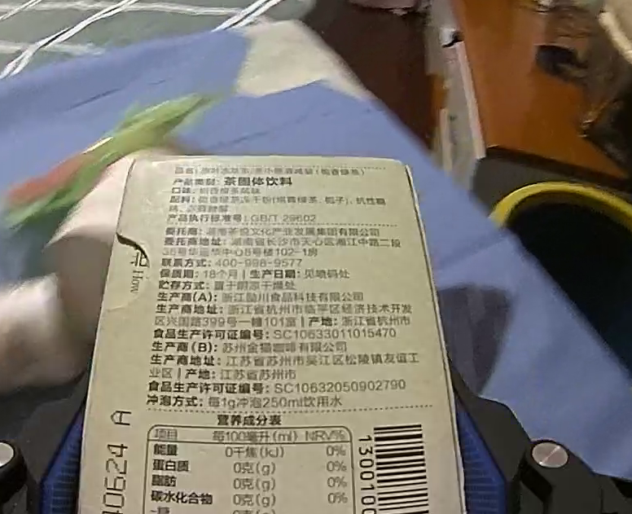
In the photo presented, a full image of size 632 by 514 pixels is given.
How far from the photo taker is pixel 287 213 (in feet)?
0.368

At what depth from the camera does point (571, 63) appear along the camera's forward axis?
37.79 inches

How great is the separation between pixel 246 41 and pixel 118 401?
41.1 centimetres

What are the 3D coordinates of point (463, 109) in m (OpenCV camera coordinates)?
(0.286, -0.277, 0.903)

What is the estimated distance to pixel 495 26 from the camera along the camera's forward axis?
1.130 metres

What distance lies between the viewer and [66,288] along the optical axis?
0.182 metres

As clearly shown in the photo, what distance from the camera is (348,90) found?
41.1cm

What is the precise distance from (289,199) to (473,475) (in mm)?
71

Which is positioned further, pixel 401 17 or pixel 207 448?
pixel 401 17

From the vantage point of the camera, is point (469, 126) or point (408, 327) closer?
point (408, 327)

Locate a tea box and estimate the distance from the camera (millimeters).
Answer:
(270, 404), 88 millimeters

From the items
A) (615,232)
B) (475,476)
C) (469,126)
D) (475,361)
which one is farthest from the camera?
(469,126)

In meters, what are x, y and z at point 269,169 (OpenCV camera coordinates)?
(-0.011, -0.021, 0.119)

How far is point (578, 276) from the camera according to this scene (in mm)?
474

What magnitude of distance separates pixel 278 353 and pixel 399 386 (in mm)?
24

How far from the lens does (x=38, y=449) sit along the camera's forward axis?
7.3cm

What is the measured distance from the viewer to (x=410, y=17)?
8.831 ft
